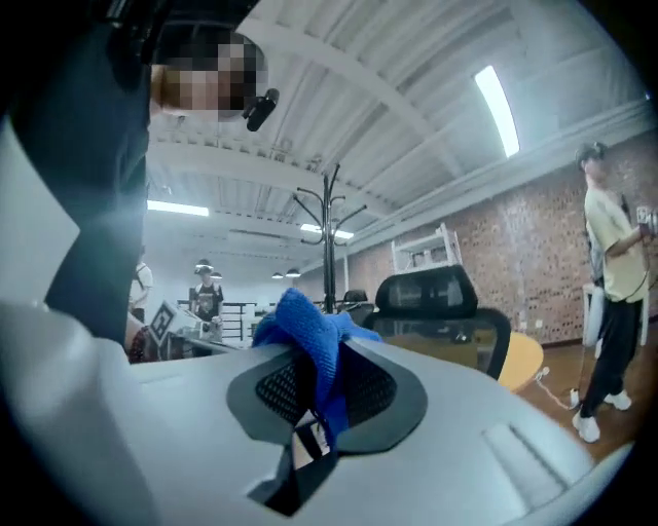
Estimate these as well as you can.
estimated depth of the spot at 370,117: 141.4 cm
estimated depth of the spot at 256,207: 303.6 cm
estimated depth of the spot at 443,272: 47.6 cm
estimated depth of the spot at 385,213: 303.3 cm
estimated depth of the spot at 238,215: 328.0 cm
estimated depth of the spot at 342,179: 249.0 cm
